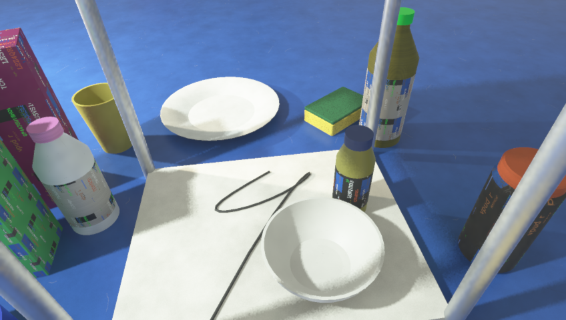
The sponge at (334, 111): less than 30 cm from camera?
Nope
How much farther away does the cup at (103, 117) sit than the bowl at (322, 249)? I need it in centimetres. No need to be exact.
12
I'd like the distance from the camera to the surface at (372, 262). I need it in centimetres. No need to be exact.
35
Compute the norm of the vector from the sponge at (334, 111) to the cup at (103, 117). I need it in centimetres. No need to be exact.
36
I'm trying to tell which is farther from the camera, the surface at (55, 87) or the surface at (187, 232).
surface at (55, 87)
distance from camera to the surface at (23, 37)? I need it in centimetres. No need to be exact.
39
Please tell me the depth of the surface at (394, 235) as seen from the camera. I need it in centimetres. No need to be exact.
40
